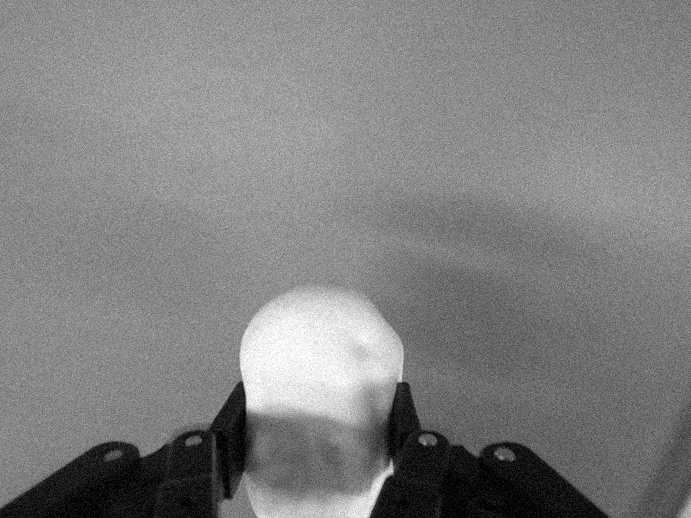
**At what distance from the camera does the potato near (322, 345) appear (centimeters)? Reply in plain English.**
Approximately 13.4 centimetres.

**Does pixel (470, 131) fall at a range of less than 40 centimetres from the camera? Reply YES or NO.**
YES

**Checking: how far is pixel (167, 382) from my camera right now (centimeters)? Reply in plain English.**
The camera is 38.7 centimetres from pixel (167, 382).

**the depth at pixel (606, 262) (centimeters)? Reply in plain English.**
The depth is 33.5 centimetres.

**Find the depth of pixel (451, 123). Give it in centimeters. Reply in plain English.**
Roughly 32.0 centimetres from the viewpoint.

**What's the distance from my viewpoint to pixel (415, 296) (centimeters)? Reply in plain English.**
Estimated at 35.2 centimetres.

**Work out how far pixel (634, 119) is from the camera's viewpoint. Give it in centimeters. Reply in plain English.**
That's 30.9 centimetres.

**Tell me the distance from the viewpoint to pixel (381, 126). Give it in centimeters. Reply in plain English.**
About 32.4 centimetres.

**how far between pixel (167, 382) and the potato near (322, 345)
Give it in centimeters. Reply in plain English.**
I'd say 31.1 centimetres.

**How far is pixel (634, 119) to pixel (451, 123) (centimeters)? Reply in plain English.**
Just about 13.5 centimetres.

